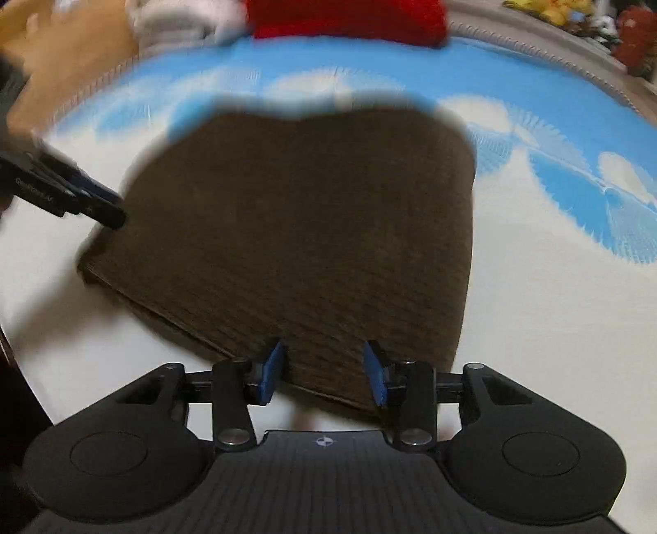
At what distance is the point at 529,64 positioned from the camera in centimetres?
61.4

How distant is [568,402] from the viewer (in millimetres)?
175

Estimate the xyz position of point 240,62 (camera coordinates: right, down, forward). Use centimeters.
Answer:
(-22.8, -57.0, 65.2)

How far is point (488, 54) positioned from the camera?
24.98 inches

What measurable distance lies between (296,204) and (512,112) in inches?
18.59

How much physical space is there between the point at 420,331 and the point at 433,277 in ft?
0.122

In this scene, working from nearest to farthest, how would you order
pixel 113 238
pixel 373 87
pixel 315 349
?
pixel 315 349 < pixel 113 238 < pixel 373 87

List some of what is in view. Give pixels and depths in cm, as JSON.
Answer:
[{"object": "pants", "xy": [308, 226], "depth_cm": 21.6}]

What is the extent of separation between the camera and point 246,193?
24.1cm

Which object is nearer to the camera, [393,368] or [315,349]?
[393,368]

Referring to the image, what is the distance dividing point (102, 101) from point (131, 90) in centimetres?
16.4

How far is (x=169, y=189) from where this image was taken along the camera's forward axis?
256 mm

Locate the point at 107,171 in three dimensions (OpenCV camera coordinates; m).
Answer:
(-0.390, -0.188, 0.424)

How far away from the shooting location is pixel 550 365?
7.71 inches

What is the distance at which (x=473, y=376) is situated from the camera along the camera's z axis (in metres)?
0.082

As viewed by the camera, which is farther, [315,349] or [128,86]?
[128,86]

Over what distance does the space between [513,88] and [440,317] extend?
647mm

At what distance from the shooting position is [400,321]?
6.90 inches
